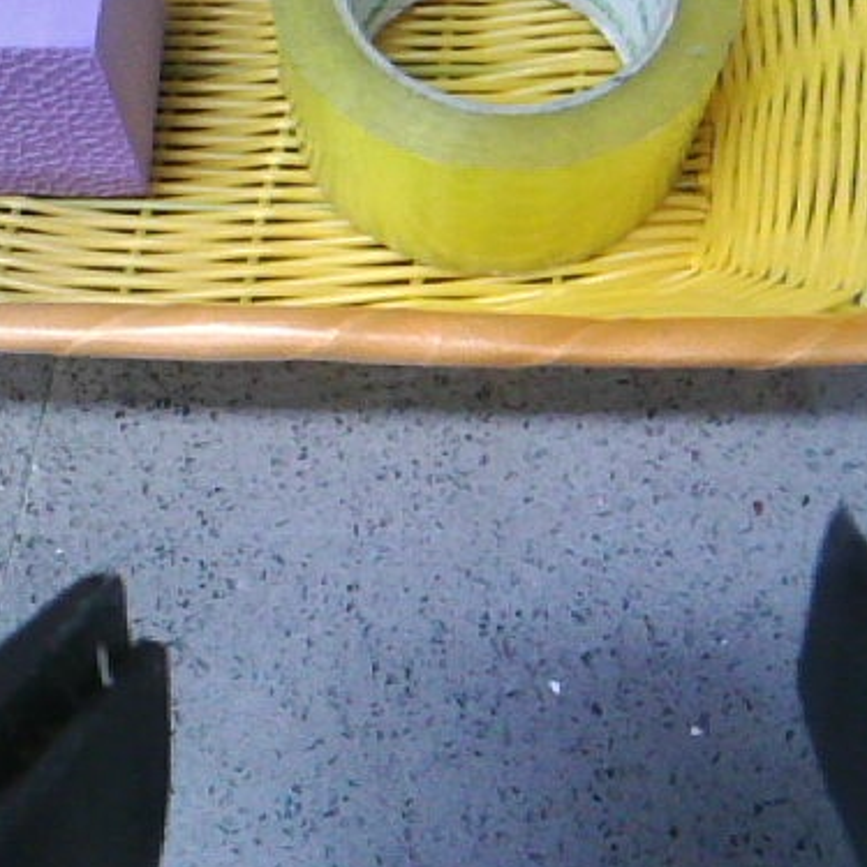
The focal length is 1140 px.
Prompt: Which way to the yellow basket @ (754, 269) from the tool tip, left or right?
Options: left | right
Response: right

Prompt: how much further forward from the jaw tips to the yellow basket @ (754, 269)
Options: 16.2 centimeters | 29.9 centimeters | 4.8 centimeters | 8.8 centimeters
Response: 16.2 centimeters

